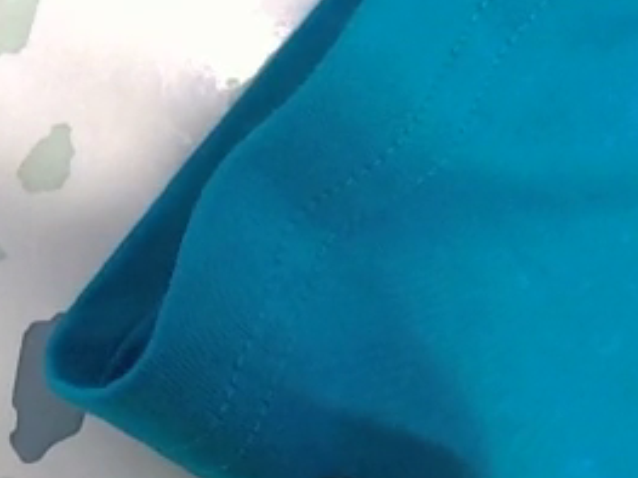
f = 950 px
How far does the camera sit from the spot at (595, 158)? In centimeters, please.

15 cm

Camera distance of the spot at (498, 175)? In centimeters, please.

14 cm

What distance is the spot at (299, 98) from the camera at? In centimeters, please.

13 cm

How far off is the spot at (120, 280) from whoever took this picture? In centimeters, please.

14 cm

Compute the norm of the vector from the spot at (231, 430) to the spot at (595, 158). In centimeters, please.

7 cm

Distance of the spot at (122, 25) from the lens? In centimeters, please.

13 cm

